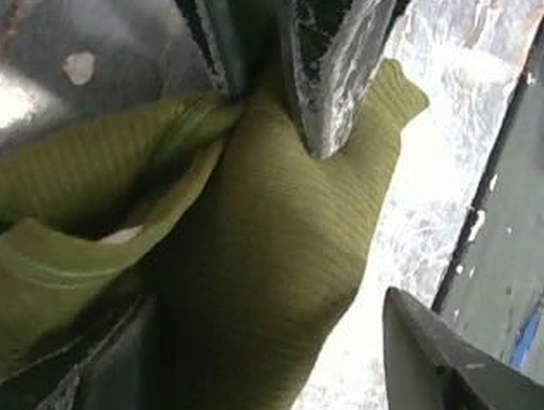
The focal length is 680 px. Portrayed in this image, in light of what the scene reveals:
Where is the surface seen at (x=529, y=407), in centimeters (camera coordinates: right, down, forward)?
(3.3, 2.6, 8.5)

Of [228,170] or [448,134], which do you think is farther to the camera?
[448,134]

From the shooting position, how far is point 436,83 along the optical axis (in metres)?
0.229

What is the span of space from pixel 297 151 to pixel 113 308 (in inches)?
1.83

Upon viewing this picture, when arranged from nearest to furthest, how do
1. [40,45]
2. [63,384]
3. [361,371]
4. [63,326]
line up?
[63,384], [63,326], [40,45], [361,371]

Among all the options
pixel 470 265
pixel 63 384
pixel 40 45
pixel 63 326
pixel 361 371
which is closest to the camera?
pixel 63 384

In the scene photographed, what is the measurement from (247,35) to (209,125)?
19 millimetres

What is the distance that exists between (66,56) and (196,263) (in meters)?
0.053

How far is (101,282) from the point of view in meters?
0.114

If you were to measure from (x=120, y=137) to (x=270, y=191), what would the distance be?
3.0cm

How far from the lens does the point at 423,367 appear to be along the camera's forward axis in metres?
0.107

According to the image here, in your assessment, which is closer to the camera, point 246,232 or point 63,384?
point 63,384

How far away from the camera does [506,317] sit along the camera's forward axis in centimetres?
27.1

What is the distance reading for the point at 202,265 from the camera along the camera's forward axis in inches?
5.17

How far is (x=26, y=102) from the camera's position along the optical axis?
139mm

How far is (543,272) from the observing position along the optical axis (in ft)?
0.933

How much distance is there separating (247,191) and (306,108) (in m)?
0.020

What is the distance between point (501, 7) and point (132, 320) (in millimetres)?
192

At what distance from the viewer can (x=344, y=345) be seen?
8.31 inches

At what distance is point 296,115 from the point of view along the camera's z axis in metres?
0.128

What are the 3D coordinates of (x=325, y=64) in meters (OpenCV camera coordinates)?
(0.008, -0.021, 0.104)

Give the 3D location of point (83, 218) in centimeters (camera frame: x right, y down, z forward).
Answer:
(-3.5, 0.3, 12.7)

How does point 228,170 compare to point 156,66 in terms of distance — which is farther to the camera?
point 156,66
